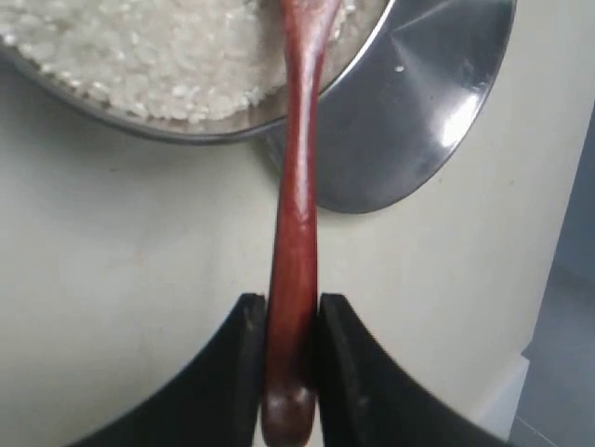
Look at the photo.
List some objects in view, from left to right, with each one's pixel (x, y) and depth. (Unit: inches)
- white rice: [191, 60], 4.6 in
- dark metal bowl: [421, 85], 10.9 in

